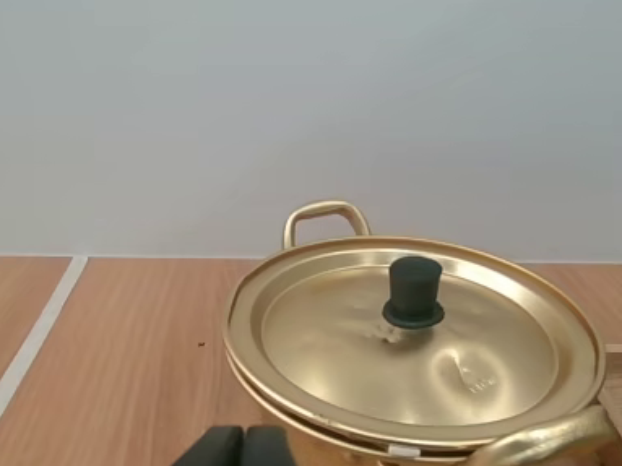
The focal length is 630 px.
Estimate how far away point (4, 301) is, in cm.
43.4
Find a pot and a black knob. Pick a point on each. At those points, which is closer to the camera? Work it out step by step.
Pot: pixel (418, 395), depth: about 24.7 cm
Black knob: pixel (414, 291), depth: about 27.3 cm
Depths: 24.7 < 27.3
Closer to the camera: pot
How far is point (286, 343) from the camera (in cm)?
27.7
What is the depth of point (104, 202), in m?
0.474
